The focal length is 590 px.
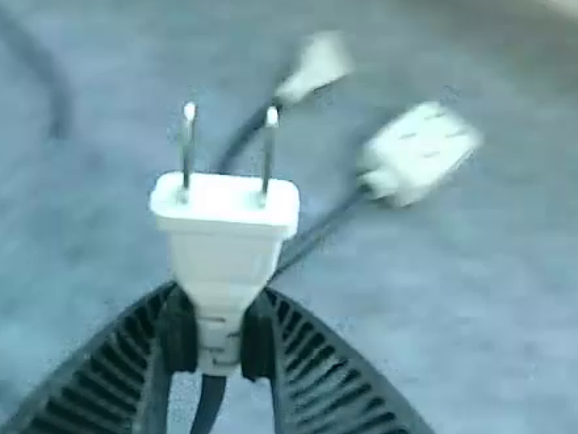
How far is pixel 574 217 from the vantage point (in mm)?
159

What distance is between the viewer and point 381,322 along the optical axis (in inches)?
5.67

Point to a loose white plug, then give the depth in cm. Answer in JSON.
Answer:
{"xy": [313, 67], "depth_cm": 15.1}

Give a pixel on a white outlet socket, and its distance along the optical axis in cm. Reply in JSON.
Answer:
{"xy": [417, 151], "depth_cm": 14.9}

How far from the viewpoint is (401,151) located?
148mm

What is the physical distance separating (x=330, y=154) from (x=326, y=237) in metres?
0.021

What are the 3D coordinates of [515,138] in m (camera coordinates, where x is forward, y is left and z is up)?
(0.160, -0.060, 0.021)

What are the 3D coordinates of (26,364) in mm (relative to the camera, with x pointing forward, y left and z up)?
(126, 56, -31)

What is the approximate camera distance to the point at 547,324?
0.153 m

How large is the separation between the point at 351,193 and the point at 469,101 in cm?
4.3

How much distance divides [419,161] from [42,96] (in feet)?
0.301

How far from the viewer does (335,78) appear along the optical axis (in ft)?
0.497

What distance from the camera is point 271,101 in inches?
5.77

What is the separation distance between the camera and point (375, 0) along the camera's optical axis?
158 mm

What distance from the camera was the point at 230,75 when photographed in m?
0.145

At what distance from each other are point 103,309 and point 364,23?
9.8cm

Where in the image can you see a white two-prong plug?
(223,224)

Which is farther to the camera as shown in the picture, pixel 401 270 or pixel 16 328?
pixel 401 270
